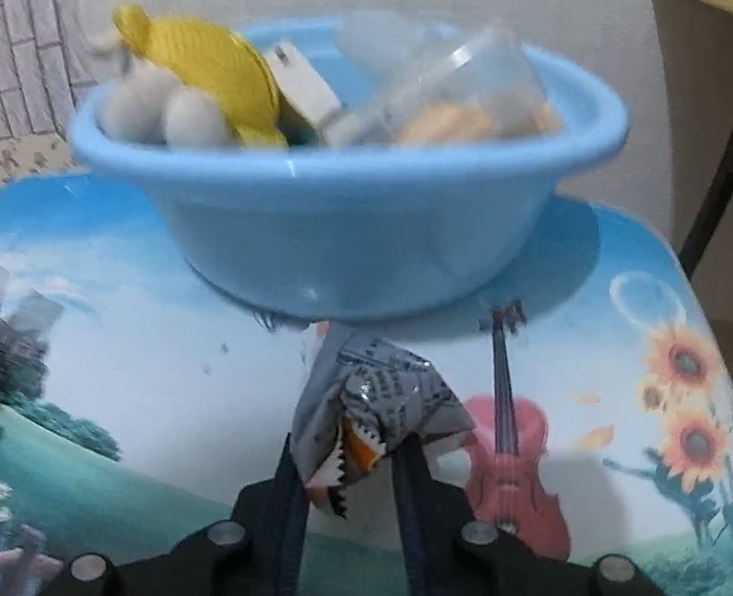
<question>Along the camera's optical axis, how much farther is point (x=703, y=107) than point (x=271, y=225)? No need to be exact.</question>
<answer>41 centimetres.</answer>
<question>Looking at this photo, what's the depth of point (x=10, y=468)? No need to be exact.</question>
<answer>14 centimetres.</answer>
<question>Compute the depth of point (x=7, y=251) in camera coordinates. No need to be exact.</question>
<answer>25 centimetres.</answer>
